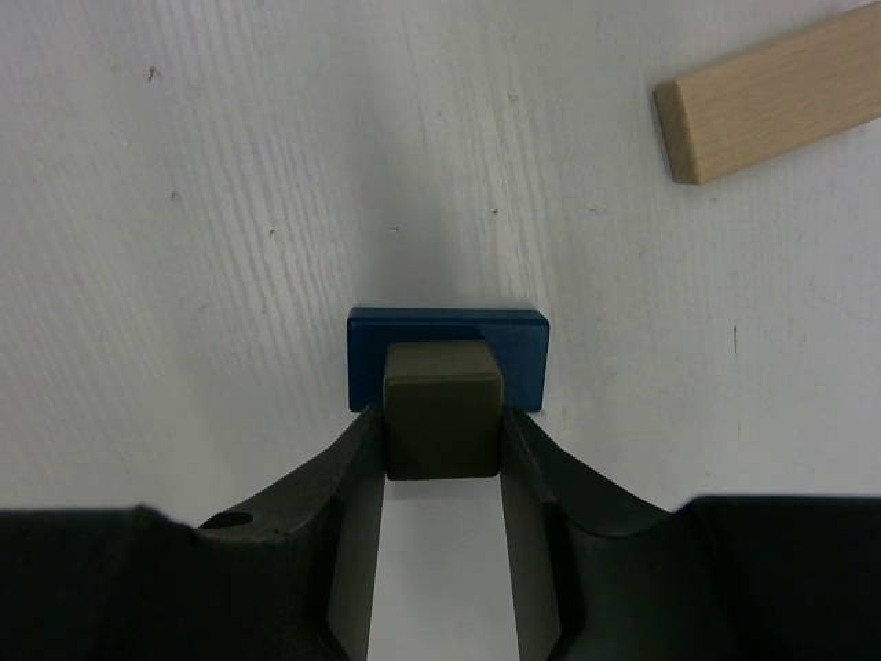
Against the dark blue wooden block at pixel [515, 333], is the tan oblong wooden block at pixel [803, 88] positioned right or left in this shot?
A) left
B) right
-> B) right
Does a 0.8 centimetres forward stroke of the gripper carry the fingertips past the dark blue wooden block at pixel [515, 333]?
A) No
B) Yes
-> A) No
Which way in the image, up or down, should the robot move the tan oblong wooden block at pixel [803, 88] to put it at the dark blue wooden block at pixel [515, 333]?
A) down
B) up
-> A) down
